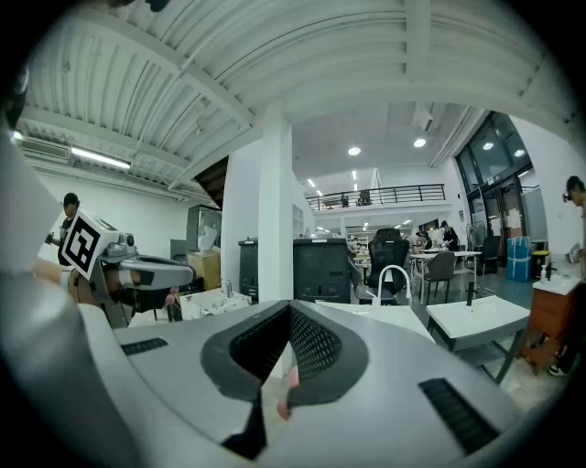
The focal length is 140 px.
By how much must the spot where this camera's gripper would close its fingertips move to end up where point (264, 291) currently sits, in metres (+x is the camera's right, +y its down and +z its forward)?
(-0.227, 0.429, 0.961)

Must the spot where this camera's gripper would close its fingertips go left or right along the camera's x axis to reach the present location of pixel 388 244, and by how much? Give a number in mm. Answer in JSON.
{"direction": "right", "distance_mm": 1160}

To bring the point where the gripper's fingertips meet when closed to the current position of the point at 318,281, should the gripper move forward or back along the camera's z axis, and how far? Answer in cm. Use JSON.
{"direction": "forward", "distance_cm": 110.2}

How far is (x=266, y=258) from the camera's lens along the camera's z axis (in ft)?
3.53

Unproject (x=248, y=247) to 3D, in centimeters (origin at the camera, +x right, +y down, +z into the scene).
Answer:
(-52.9, 17.9, 160.4)

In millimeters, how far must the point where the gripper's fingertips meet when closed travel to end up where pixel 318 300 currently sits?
1242

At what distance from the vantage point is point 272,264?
3.450 ft

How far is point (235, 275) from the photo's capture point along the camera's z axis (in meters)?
1.76

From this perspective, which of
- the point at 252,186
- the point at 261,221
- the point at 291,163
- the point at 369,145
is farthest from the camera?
the point at 369,145

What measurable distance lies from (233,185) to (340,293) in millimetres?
1861

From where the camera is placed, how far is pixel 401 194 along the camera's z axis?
4.83 metres

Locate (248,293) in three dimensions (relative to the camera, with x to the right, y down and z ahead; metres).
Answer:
(-0.535, 0.748, 1.553)

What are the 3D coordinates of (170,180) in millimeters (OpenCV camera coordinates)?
(-2903, -1238, 2538)

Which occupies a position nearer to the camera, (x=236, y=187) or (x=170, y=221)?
(x=236, y=187)

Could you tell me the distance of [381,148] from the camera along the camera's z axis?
424.5 centimetres

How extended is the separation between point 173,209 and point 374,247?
477.2 centimetres

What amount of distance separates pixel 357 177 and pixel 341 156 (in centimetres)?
139.9

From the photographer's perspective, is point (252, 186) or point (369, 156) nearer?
point (252, 186)

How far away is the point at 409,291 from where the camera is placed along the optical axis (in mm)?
597

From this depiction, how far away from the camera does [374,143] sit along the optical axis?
4.04 m

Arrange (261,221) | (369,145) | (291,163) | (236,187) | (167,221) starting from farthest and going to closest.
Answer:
1. (369,145)
2. (167,221)
3. (236,187)
4. (291,163)
5. (261,221)

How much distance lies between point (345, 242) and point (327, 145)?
184.49 inches

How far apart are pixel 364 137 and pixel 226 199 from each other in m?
4.90

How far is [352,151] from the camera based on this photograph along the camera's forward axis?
460.2 cm

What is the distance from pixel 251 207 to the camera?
6.818ft

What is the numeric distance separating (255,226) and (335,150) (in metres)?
4.53

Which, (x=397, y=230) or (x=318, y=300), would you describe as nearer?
(x=318, y=300)
